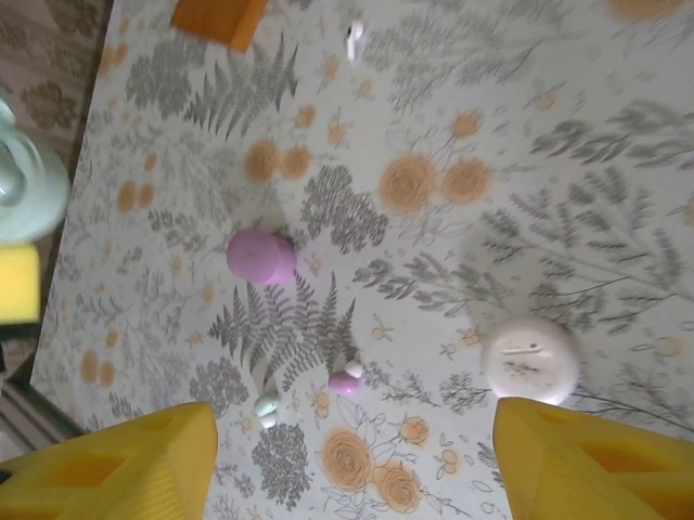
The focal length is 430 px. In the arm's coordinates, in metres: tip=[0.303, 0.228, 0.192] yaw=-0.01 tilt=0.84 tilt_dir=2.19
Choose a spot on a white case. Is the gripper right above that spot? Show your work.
White case: at (530, 360)
Where the gripper would land: (516, 377)
Error right in the image ≈ 0.008 m
Error up in the image ≈ 0.009 m
Image right, in the arm's axes = (cos(yaw), sin(yaw)) = (cos(-0.01), sin(-0.01)) = (1.000, -0.010)
Image up, in the arm's axes = (-sin(yaw), cos(yaw)) = (0.010, 1.000)
Move = error right × image right + error up × image up = 0.008 × (1.000, -0.010) + 0.009 × (0.010, 1.000) = (0.008, 0.009) m
Target = tip + move = (0.303, 0.228) + (0.008, 0.009) = (0.311, 0.237) m
Distance to move = √(0.008² + 0.009²) = 0.012 m
Lined up (within 0.02 m)? 0.012 < 0.02, so yes
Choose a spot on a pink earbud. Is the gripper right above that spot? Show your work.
Pink earbud: at (345, 381)
Where the gripper would land: (516, 377)
Error right in the image ≈ -0.115 m
Error up in the image ≈ -0.005 m
Image right, in the arm's axes = (cos(yaw), sin(yaw)) = (cos(-0.01), sin(-0.01)) = (1.000, -0.010)
Image up, in the arm's axes = (-sin(yaw), cos(yaw)) = (0.010, 1.000)
Move = error right × image right + error up × image up = -0.115 × (1.000, -0.010) + (-0.005) × (0.010, 1.000) = (-0.115, -0.004) m
Target = tip + move = (0.303, 0.228) + (-0.115, -0.004) = (0.188, 0.224) m
Distance to move = √((-0.115)² + (-0.004)²) = 0.115 m
Lined up (within 0.02 m)? 0.115 ≥ 0.02, so no
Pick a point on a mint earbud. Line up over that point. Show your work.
Mint earbud: at (267, 406)
Where the gripper would land: (516, 377)
Error right in the image ≈ -0.193 m
Error up in the image ≈ -0.027 m
Image right, in the arm's axes = (cos(yaw), sin(yaw)) = (cos(-0.01), sin(-0.01)) = (1.000, -0.010)
Image up, in the arm's axes = (-sin(yaw), cos(yaw)) = (0.010, 1.000)
Move = error right × image right + error up × image up = -0.193 × (1.000, -0.010) + (-0.027) × (0.010, 1.000) = (-0.193, -0.025) m
Target = tip + move = (0.303, 0.228) + (-0.193, -0.025) = (0.110, 0.203) m
Distance to move = √((-0.193)² + (-0.025)²) = 0.195 m
Lined up before the move (within 0.02 m)? 0.195 ≥ 0.02, so no
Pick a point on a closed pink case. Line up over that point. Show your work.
Closed pink case: at (260, 257)
Where the gripper would land: (516, 377)
Error right in the image ≈ -0.176 m
Error up in the image ≈ 0.085 m
Image right, in the arm's axes = (cos(yaw), sin(yaw)) = (cos(-0.01), sin(-0.01)) = (1.000, -0.010)
Image up, in the arm's axes = (-sin(yaw), cos(yaw)) = (0.010, 1.000)
Move = error right × image right + error up × image up = -0.176 × (1.000, -0.010) + 0.085 × (0.010, 1.000) = (-0.175, 0.087) m
Target = tip + move = (0.303, 0.228) + (-0.175, 0.087) = (0.128, 0.315) m
Distance to move = √((-0.175)² + 0.087²) = 0.195 m
Lined up before the move (within 0.02 m)? 0.195 ≥ 0.02, so no
